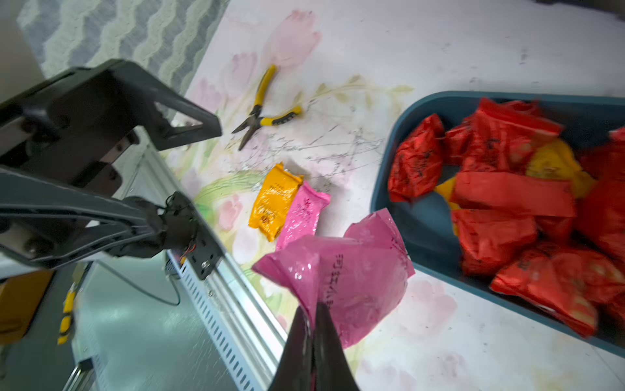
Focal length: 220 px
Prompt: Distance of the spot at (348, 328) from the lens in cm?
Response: 10.4 cm

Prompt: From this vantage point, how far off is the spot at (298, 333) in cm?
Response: 7.5 cm

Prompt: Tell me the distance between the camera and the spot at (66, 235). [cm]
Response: 12.6 cm

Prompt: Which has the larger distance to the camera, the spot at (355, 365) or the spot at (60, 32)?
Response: the spot at (60, 32)

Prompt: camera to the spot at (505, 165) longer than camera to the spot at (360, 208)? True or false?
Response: false

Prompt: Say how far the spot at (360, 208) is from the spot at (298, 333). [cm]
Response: 24.6 cm

